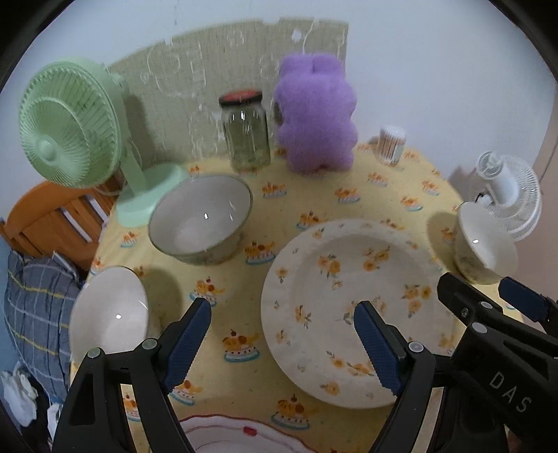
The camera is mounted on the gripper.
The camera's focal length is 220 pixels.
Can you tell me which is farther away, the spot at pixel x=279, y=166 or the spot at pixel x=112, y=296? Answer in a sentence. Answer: The spot at pixel x=279, y=166 sits farther back.
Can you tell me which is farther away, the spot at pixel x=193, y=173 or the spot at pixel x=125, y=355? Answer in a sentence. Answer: The spot at pixel x=193, y=173 sits farther back.
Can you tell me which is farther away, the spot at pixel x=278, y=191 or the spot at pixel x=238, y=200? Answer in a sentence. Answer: The spot at pixel x=278, y=191 sits farther back.
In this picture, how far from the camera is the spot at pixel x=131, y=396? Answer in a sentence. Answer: Its depth is about 6.0 inches.
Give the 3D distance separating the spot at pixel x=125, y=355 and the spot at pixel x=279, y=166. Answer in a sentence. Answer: I'd say 14.6 inches.
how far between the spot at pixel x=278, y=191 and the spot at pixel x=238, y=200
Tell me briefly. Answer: About 4.0 inches, straight-line.
